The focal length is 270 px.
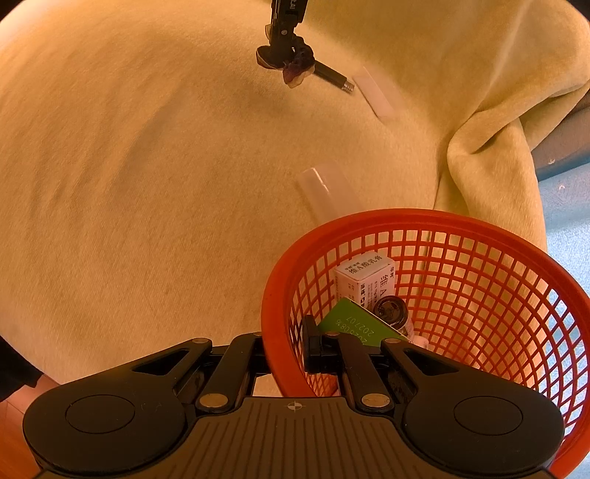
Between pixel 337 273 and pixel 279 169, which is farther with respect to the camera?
pixel 279 169

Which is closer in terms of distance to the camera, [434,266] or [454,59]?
[434,266]

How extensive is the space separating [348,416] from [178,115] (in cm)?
26.6

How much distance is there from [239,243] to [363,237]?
0.342 ft

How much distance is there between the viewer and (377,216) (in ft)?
0.66

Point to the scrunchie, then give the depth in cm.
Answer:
[297, 70], 21.8 cm

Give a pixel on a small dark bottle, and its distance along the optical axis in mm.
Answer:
(393, 311), 194 mm

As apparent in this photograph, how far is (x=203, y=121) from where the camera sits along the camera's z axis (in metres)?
0.23

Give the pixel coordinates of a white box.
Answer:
(365, 280)

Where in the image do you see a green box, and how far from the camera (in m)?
(354, 324), 0.147 m

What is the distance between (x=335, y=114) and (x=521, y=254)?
27.0cm

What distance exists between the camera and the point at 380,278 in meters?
0.19

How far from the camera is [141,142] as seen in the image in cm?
19.8

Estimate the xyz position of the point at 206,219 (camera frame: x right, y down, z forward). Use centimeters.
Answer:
(-7.7, -3.4, 22.2)

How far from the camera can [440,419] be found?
0.05 metres

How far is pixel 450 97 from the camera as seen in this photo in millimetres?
362

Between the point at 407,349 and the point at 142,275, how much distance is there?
19.1 centimetres

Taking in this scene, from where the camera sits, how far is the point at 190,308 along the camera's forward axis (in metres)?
0.20

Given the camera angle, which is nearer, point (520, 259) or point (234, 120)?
point (520, 259)

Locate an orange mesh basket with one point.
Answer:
(479, 236)

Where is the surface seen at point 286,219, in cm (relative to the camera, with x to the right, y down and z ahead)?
(-1.1, -3.7, 25.9)

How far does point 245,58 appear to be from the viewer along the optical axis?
0.859 ft
